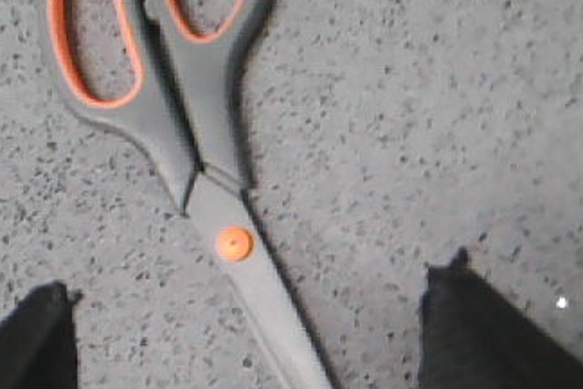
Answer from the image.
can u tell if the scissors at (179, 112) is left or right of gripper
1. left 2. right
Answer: 1
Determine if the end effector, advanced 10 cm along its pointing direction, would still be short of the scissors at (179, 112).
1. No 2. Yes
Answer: 2
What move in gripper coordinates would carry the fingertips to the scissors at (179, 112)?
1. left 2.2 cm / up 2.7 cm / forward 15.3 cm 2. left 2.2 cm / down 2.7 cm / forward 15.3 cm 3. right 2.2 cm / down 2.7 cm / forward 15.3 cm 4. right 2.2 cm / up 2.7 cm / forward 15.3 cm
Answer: 2
